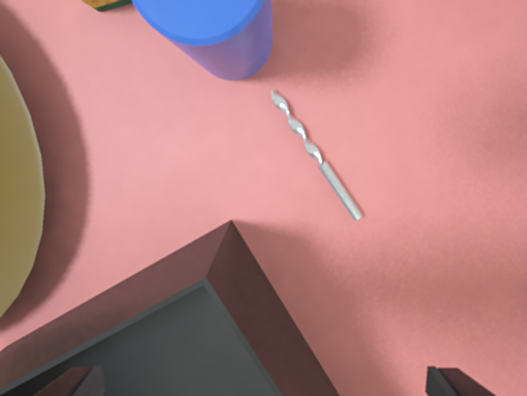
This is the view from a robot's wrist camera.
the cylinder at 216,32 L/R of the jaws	left
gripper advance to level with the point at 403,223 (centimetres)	9.4
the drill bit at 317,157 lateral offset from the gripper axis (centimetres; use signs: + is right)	2.7
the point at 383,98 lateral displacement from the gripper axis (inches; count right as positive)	2.3
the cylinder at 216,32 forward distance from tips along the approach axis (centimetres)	0.9
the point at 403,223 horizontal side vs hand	right
